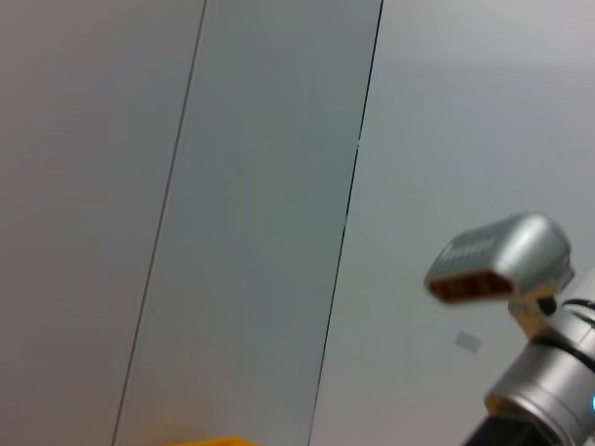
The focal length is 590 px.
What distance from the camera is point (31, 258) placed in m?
0.419

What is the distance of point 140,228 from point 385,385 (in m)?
0.454

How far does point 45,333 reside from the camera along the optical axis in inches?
17.13

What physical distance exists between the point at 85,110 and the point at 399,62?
0.576m

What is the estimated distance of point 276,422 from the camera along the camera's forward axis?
0.752 meters

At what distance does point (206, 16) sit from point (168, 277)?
9.80 inches

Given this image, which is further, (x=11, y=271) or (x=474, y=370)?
(x=474, y=370)

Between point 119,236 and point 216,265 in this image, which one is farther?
point 216,265

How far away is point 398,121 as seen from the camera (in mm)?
885

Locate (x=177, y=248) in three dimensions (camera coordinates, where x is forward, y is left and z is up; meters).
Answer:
(0.554, 0.112, -0.024)

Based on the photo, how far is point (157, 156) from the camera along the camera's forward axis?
1.705ft

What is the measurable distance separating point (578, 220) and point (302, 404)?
430 mm

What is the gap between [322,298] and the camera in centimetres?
84.0

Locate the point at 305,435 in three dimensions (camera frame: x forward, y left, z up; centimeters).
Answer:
(83.3, -1.1, -29.6)

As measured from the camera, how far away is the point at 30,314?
0.423m

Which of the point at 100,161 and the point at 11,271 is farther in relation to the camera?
the point at 100,161

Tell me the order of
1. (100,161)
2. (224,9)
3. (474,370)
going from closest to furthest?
(100,161) → (224,9) → (474,370)

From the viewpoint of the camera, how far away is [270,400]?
73.2cm

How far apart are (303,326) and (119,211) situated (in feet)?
1.234

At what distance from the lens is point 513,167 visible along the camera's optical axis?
0.805 metres

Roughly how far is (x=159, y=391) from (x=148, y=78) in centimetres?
28.0

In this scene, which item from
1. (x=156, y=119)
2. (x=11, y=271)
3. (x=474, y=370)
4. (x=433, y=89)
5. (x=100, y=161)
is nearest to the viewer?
(x=11, y=271)

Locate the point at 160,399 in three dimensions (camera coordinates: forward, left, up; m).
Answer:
(0.552, 0.126, -0.163)
